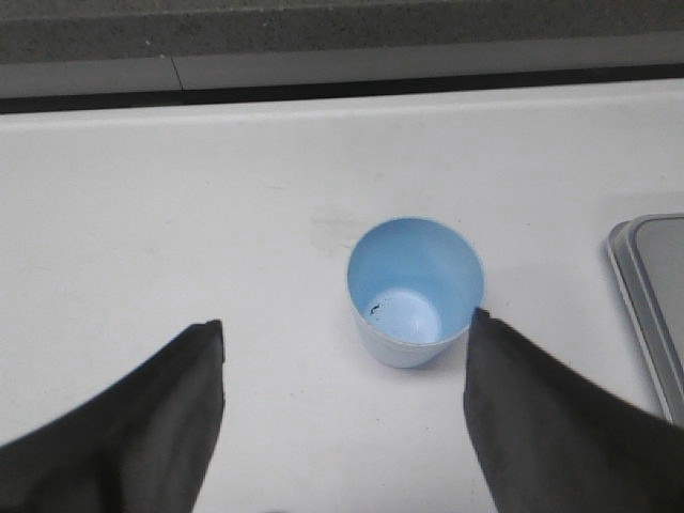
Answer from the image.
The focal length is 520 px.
- How far is the spot at pixel (652, 223) from me, looking through this camera? Roughly is fine.
- about 35 centimetres
- In this picture, how far from the camera is the spot at pixel (398, 374)? Roughly is fine.
- about 34 centimetres
- Compute the depth of the spot at pixel (433, 450) in camera coordinates. Roughly is fine.
- about 31 centimetres
